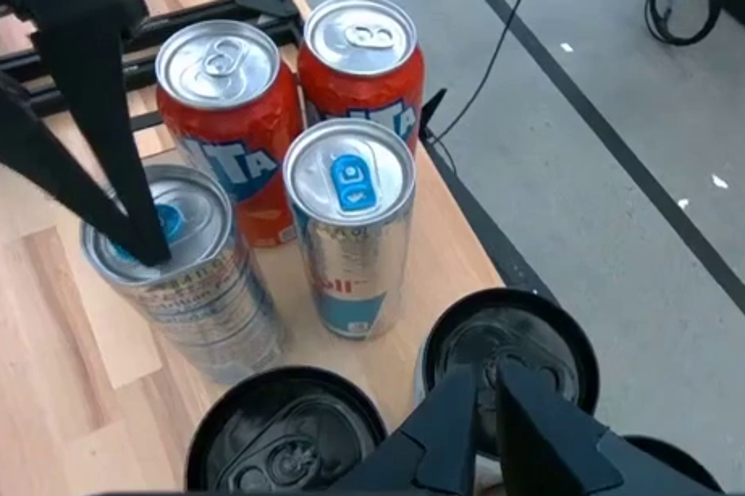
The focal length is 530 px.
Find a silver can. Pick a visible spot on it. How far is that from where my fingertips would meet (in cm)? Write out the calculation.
Where the fingertips would meet: at (490, 385), depth ≈ 10.9 cm
Silver can: at (172, 281), depth ≈ 18.5 cm
Ahead = object depth − fingertip depth = 18.5 − 10.9 = 7.6 cm
Right of the fingertips ≈ -10.5 cm
Down from the fingertips ≈ -2.3 cm
Straight-line distance = √(ahead² + right² + down²) = √(7.6² + (-10.5)² + (-2.3)²) = 13.2 cm
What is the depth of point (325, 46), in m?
0.250
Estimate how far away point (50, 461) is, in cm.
40.4
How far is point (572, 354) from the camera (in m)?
0.159
